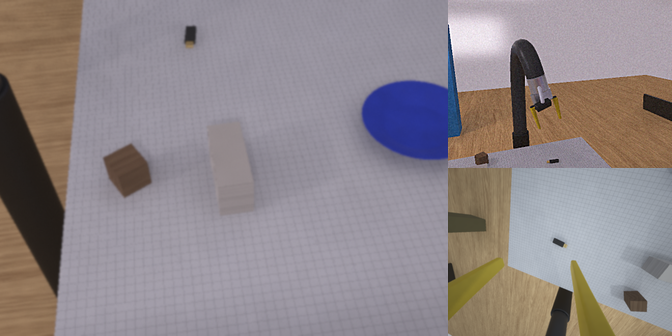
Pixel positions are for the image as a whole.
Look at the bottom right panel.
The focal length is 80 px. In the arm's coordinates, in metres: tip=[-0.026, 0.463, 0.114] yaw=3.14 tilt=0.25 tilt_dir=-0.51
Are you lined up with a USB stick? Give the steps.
USB stick: pixel (559, 243)
Where the gripper would land: (562, 242)
Offset right in the image ≈ -0.008 m
Offset up in the image ≈ -0.004 m
Image right, in the arm's axes = (cos(yaw), sin(yaw)) = (cos(3.14), sin(3.14)) = (-1.000, 0.002)
Image up, in the arm's axes = (-sin(yaw), cos(yaw)) = (-0.002, -1.000)
Move = offset right · image right + offset up · image up = -0.008 · (-1.000, 0.002) + (-0.004) · (-0.002, -1.000) = (0.008, 0.004) m
Target = tip + move = (-0.026, 0.463) + (0.008, 0.004) = (-0.018, 0.467) m
Length of the move = √(0.008² + 0.004²) = 0.009 m
Lined up (within 0.02 m)? 0.009 < 0.02, so yes
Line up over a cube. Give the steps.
Cube: pixel (635, 301)
Where the gripper would land: (562, 242)
Offset right in the image ≈ 0.232 m
Offset up in the image ≈ -0.155 m
Image right, in the arm's axes = (cos(yaw), sin(yaw)) = (cos(3.14), sin(3.14)) = (-1.000, 0.002)
Image up, in the arm's axes = (-sin(yaw), cos(yaw)) = (-0.002, -1.000)
Move = offset right · image right + offset up · image up = 0.232 · (-1.000, 0.002) + (-0.155) · (-0.002, -1.000) = (-0.232, 0.155) m
Target = tip + move = (-0.026, 0.463) + (-0.232, 0.155) = (-0.258, 0.618) m
Length of the move = √((-0.232)² + 0.155²) = 0.279 m
Lined up to begin with (within 0.02 m)? 0.279 ≥ 0.02, so no
